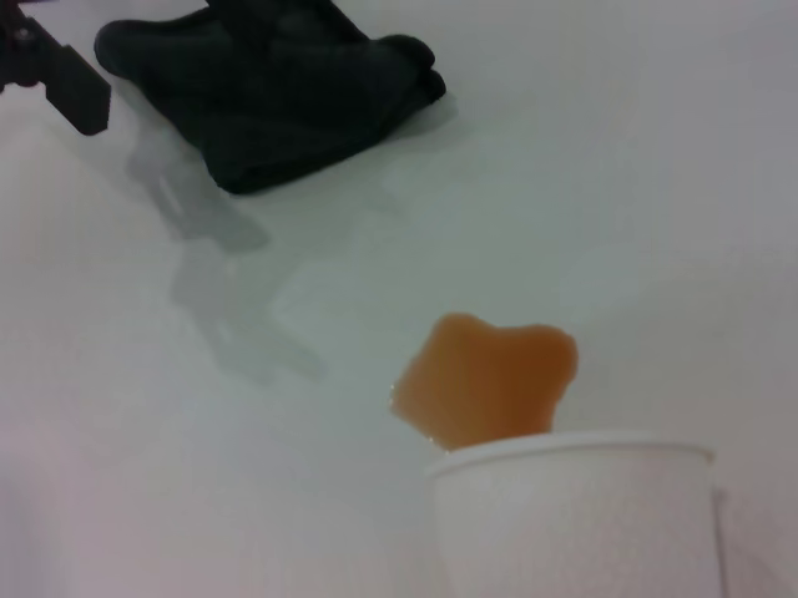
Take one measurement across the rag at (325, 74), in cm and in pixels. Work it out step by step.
True size ≈ 11.2 cm
Edges: (160, 112), (430, 51)
Apparent size = sqrt((430 - 160)^2 + (112 - 51)^2) = 277 px
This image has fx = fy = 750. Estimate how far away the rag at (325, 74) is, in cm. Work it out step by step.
Distance = focal length * true size / apparent size = 750 * 11.2 / 277 = 30.3 cm
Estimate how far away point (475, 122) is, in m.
0.302
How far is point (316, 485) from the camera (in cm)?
23.5
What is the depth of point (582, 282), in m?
0.259
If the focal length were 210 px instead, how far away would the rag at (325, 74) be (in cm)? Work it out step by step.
Distance = focal length * true size / apparent size = 210 * 11.2 / 277 = 8.5 cm
